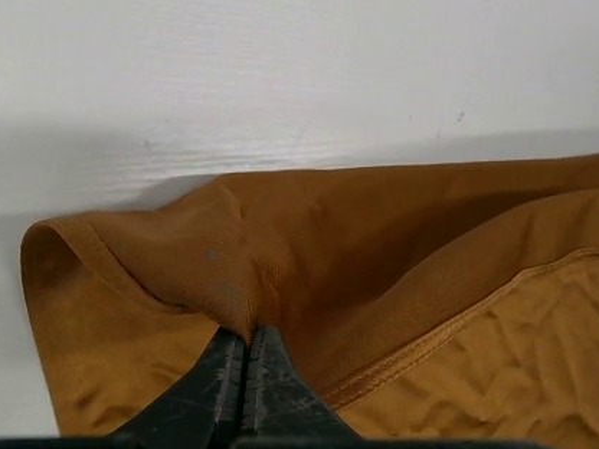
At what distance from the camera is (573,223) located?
0.34 meters

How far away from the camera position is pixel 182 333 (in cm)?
24.8

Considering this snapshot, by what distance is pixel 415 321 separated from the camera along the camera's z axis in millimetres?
293

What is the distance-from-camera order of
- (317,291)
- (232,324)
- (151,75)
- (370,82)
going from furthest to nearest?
(370,82)
(317,291)
(151,75)
(232,324)

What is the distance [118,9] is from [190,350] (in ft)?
0.49

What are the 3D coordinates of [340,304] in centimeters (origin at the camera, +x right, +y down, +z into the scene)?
(2.0, 4.0, 28.2)

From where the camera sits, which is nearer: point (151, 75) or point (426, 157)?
point (151, 75)

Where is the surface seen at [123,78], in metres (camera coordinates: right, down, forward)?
(-0.075, -0.062, 0.242)

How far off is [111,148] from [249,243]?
0.235 feet

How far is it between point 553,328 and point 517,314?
0.04 m

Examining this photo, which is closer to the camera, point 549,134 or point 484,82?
point 484,82

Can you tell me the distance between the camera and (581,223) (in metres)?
0.34

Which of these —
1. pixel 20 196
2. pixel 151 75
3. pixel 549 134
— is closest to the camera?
pixel 20 196

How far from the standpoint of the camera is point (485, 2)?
339 millimetres

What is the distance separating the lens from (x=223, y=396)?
0.09 m

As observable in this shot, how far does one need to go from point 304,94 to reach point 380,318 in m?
0.12

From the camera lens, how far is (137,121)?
0.24 m

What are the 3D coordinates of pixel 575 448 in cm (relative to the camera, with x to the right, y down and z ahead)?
(19.9, 16.1, 40.0)

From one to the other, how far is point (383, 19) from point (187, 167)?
134mm

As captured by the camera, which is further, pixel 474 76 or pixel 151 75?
pixel 474 76

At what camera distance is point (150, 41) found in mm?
247

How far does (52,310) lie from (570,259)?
306mm

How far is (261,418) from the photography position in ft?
0.27
